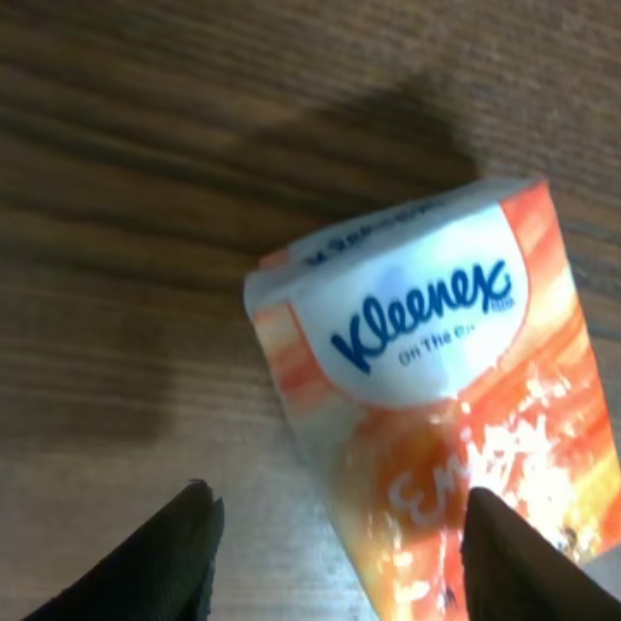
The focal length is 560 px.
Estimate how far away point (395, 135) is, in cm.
10.9
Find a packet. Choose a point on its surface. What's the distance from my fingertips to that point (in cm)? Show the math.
Where the fingertips would meet: at (335, 514), depth ≈ 9.5 cm
Packet: at (413, 307), depth ≈ 8.4 cm
Ahead = object depth - fingertip depth = 8.4 - 9.5 = -1.1 cm
Right of the fingertips ≈ 1.2 cm
Down from the fingertips ≈ -3.5 cm
Straight-line distance = √(ahead² + right² + down²) = √((-1.1)² + 1.2² + (-3.5)²) = 3.9 cm
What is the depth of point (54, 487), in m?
0.107
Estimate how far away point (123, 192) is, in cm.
9.9
